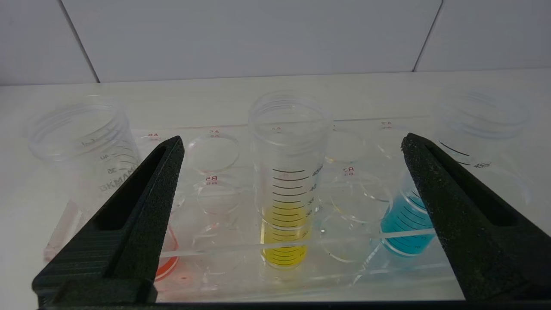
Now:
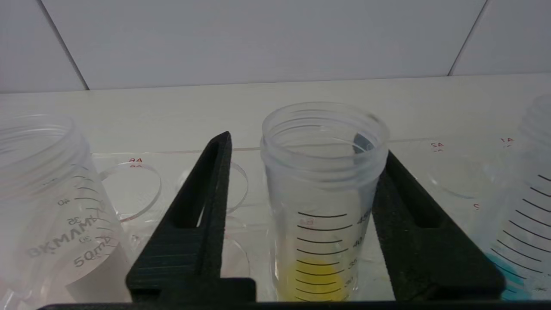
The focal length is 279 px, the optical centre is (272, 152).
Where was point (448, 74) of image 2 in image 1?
[413, 70]
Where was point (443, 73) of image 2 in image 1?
[408, 69]
